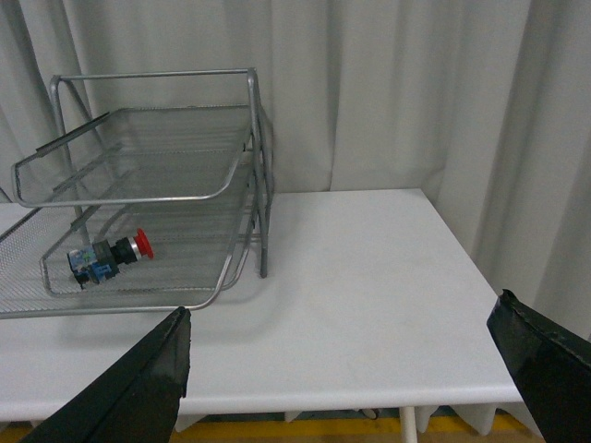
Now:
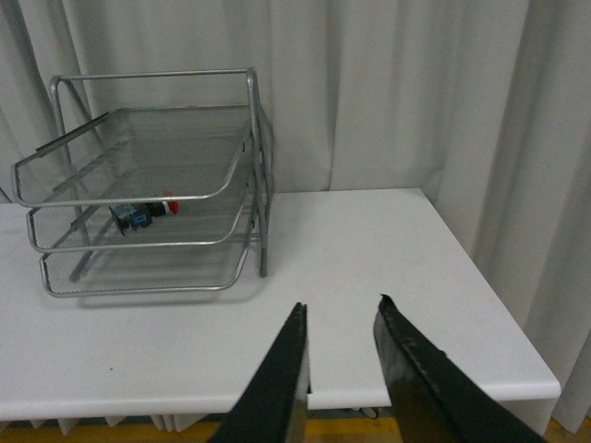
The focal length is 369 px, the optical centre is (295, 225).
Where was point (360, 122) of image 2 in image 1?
[361, 122]
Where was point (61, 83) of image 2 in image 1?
[61, 83]
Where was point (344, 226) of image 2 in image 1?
[345, 227]
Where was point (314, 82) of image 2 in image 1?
[315, 82]
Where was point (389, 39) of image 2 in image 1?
[390, 39]
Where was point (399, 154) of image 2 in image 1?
[400, 155]
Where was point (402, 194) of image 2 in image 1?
[402, 195]
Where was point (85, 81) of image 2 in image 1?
[85, 81]
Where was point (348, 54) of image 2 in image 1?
[349, 55]
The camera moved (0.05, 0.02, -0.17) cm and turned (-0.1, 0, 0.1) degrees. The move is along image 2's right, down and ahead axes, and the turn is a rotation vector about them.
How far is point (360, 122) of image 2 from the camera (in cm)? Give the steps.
Match in image 1: (361, 122)
Lens distortion: small
Without the rotation = (361, 122) rotated by (0.1, 0, -0.1) degrees = (361, 121)
Shift in x = 361 − 360 = 1 px, too small to triangulate
Depth ≈ 68.0 cm
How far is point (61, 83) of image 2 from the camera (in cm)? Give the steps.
Match in image 1: (61, 83)
Lens distortion: small
Without the rotation = (61, 83) rotated by (0.1, 0, -0.1) degrees = (61, 83)
Shift in x = 61 − 61 = 0 px, too small to triangulate
Depth ≈ 63.1 cm
